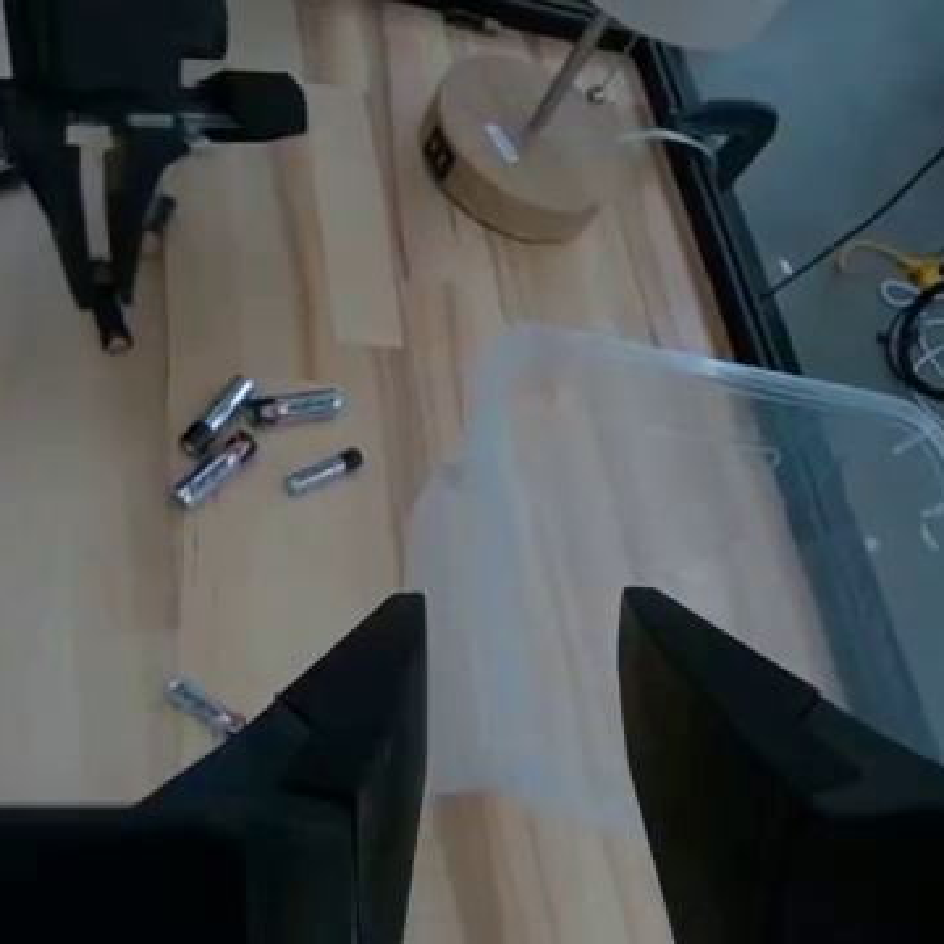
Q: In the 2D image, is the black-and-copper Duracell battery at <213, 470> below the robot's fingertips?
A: no
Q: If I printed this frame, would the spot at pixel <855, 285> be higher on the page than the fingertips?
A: yes
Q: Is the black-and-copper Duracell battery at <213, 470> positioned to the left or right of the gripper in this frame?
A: left
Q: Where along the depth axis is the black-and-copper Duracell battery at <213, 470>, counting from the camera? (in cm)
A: 42.0
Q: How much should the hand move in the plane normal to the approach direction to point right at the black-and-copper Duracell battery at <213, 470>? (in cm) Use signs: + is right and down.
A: [-11.5, 8.9]
